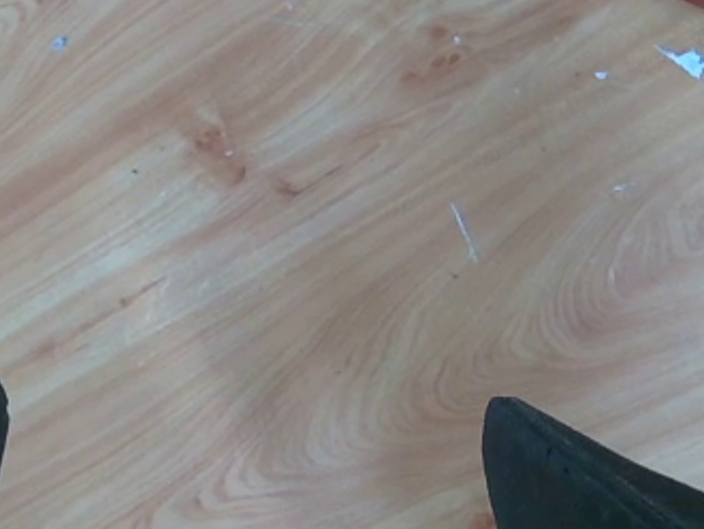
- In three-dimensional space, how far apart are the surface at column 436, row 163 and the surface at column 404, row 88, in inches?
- 1.2 inches
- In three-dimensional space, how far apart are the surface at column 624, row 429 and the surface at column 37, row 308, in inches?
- 8.7 inches
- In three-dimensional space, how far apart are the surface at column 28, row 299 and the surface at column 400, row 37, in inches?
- 6.9 inches
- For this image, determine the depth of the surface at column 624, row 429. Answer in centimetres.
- 29.5 centimetres
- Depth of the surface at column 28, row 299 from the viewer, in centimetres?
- 32.0 centimetres
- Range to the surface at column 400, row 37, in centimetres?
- 31.3 centimetres
